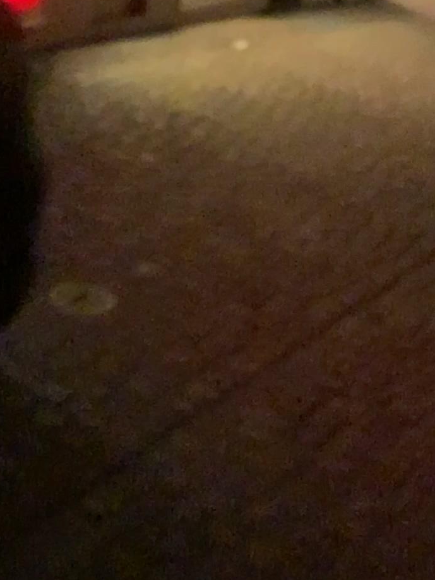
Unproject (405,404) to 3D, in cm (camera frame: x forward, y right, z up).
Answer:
(282, 51, -31)

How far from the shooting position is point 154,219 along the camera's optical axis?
375 centimetres

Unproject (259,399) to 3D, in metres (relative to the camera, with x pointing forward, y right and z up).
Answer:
(2.72, 0.11, -0.29)

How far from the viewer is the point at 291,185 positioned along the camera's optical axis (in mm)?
4418

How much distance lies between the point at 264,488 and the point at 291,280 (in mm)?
1292

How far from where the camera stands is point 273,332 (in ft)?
10.2

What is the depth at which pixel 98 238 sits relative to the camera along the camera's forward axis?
11.3 ft

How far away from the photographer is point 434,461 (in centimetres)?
254

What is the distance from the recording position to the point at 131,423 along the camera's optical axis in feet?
8.16

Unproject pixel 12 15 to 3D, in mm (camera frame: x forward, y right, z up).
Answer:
(1548, -313, 420)

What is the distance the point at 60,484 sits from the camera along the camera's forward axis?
2209 mm

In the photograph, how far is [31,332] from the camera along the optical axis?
280cm

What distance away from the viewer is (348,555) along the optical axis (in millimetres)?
2128
